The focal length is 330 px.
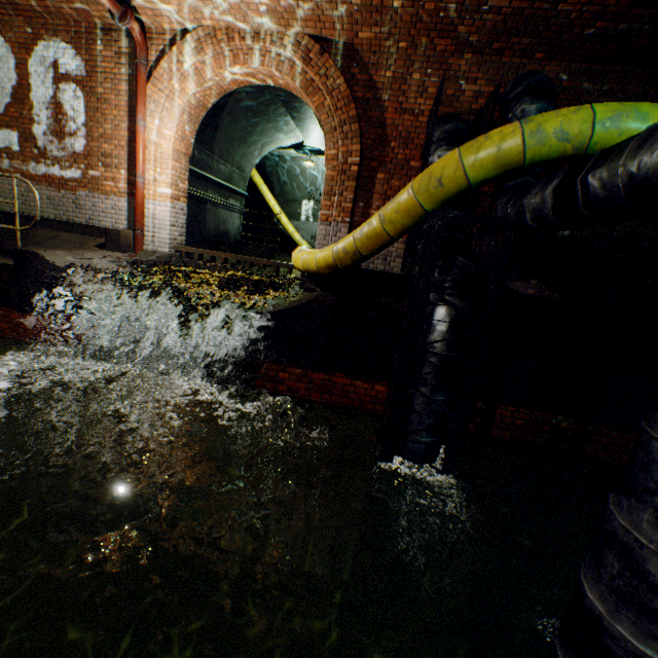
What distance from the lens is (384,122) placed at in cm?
594

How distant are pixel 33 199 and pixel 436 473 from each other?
31.5ft

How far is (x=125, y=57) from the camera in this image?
20.8 feet

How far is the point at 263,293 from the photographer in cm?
733

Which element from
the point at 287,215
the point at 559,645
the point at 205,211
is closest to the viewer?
the point at 559,645

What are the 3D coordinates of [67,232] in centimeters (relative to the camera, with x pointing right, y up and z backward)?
(-564, 207, -710)

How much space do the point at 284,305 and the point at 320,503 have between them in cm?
315

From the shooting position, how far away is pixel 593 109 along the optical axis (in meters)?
2.69

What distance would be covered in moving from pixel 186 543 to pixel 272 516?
166cm

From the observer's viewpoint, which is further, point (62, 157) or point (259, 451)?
point (62, 157)

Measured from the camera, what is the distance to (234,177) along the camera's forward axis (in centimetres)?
1080

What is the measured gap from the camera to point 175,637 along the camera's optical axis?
4.77 meters

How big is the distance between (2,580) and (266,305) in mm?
5967

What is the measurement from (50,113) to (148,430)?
269 inches

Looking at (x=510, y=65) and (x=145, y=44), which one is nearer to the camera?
(x=510, y=65)

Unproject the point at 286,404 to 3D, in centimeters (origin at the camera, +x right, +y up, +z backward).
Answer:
(-64, -113, -491)

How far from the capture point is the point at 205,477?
5645mm

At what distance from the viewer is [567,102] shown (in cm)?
547

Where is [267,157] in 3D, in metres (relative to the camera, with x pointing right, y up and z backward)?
(-2.74, 7.67, -14.73)

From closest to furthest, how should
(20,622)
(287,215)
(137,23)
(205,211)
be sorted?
(20,622) < (137,23) < (205,211) < (287,215)

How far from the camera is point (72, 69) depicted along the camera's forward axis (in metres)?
6.55

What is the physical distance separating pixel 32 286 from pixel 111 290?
1.35 meters
